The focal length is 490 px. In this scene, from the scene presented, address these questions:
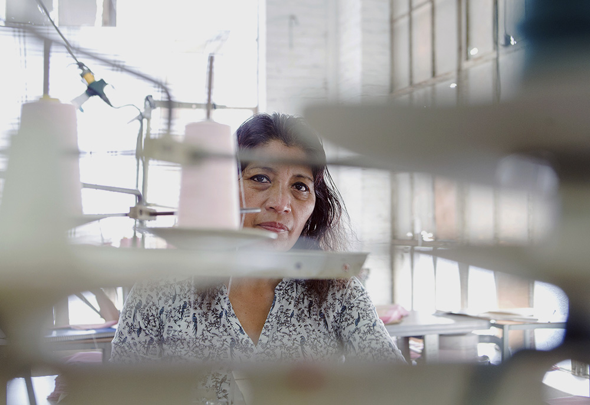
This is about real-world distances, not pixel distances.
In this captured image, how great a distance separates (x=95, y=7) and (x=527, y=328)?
0.35m

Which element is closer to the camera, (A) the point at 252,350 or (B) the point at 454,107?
(B) the point at 454,107

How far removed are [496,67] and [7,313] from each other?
30 cm

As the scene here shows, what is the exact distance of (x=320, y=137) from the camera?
0.87 feet

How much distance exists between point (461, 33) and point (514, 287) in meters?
2.86

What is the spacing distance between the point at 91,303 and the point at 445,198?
0.25 meters

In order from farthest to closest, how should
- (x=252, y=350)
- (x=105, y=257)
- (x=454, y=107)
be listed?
(x=252, y=350) → (x=454, y=107) → (x=105, y=257)

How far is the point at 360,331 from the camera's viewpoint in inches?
34.9

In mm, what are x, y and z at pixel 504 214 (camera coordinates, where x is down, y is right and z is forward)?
(7, 130, 305)

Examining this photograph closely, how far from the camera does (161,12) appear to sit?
45 centimetres

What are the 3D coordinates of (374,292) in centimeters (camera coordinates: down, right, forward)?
(46, 40, 249)

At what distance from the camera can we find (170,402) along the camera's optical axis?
0.84 ft

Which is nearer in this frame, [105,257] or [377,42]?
[105,257]

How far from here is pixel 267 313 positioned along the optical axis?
32.9 inches

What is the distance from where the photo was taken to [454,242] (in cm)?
30

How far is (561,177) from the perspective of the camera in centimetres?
29

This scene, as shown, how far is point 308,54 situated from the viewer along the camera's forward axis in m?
0.60

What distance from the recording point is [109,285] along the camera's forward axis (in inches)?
9.7

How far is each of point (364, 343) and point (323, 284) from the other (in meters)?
0.19

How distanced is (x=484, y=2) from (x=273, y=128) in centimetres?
244

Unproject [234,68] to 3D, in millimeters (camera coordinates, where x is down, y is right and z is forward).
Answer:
(-269, -122, 992)

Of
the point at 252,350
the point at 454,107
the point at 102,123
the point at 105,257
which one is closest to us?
the point at 105,257
